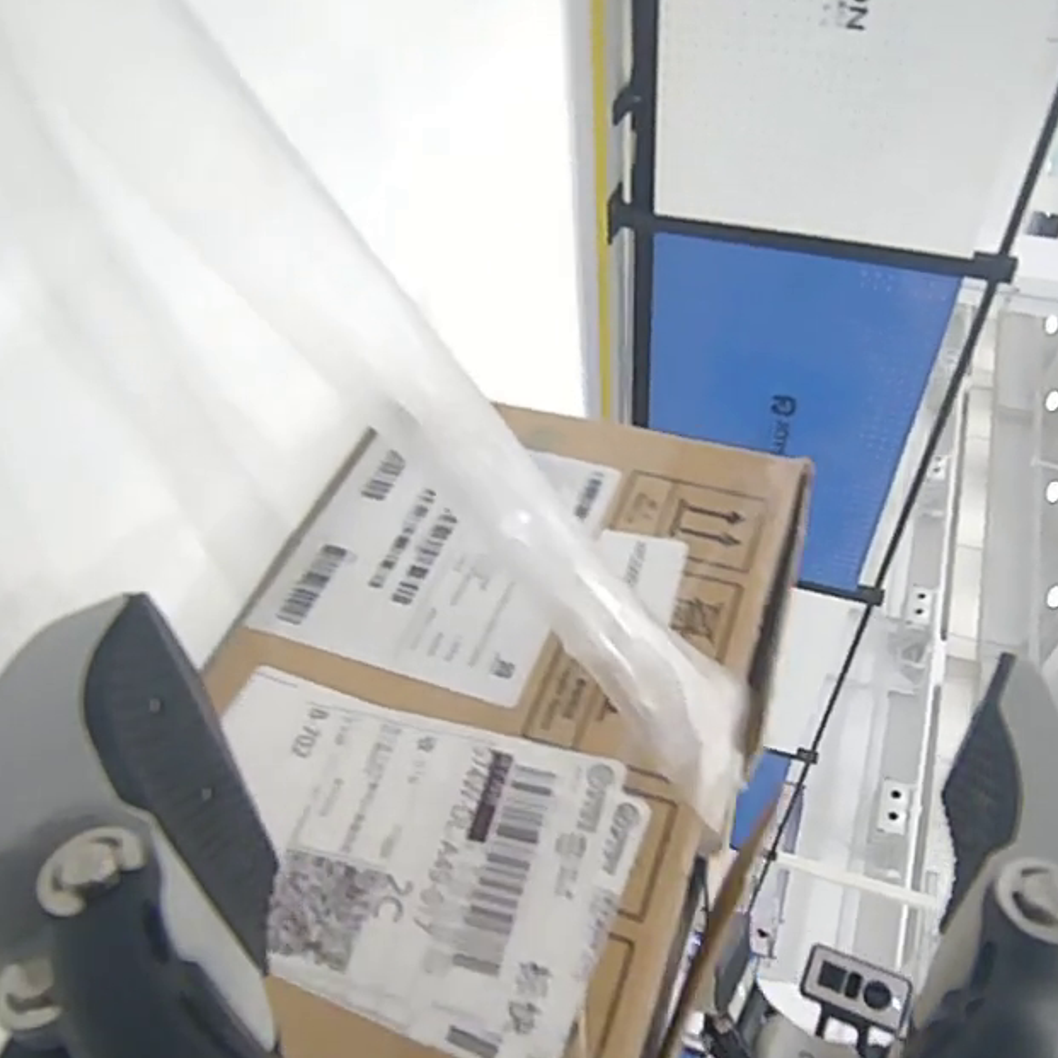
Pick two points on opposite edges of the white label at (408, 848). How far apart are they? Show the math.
Real size ≈ 7.3 cm
Edges: (352, 1009), (451, 726)
Apparent size = √((451 - 352)² + (1009 - 726)²) = 300 px
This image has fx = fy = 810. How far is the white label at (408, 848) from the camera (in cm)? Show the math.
Depth = focal length × real size / apparent size = 810 × 7.3 / 300 = 19.7 cm
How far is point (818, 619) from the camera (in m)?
3.507
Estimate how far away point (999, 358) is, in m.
7.030
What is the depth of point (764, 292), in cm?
249.6
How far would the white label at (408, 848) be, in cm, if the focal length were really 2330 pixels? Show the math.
Depth = focal length × real size / apparent size = 2330 × 7.3 / 300 = 56.7 cm
